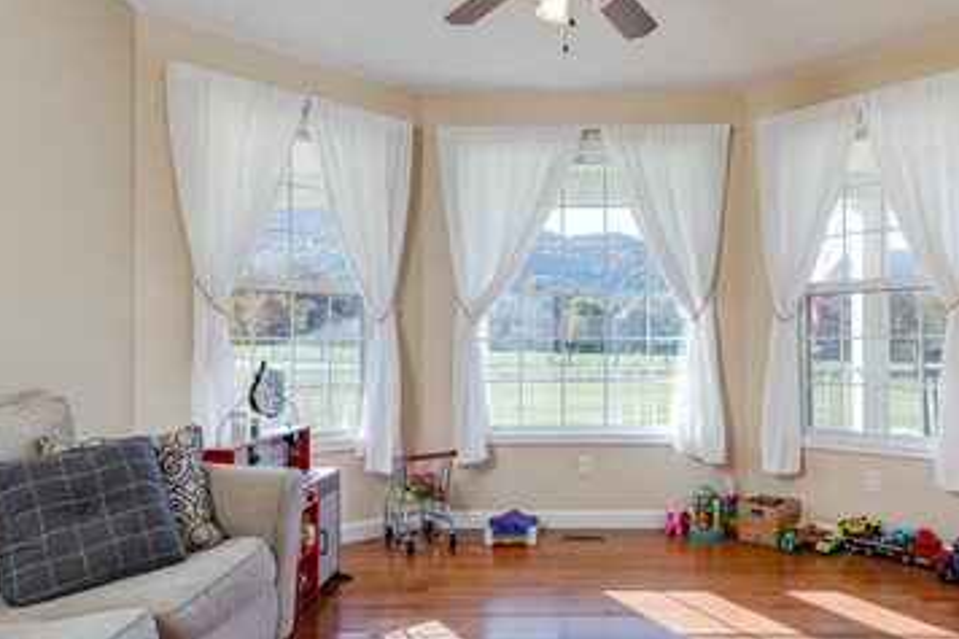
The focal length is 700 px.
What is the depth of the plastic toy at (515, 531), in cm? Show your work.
Opposite edges: (484, 528), (539, 528)
Physical size: about 32.2 cm
Size in the image = 539 - 484 = 55 px
Distance from the camera = focal length * physical size / size in the image = 700 * 32.2 / 55 = 409.8 cm
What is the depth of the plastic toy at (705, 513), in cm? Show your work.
Opposite edges: (707, 486), (707, 541)
Physical size: about 34.0 cm
Size in the image = 541 - 486 = 55 px
Distance from the camera = focal length * physical size / size in the image = 700 * 34.0 / 55 = 432.7 cm
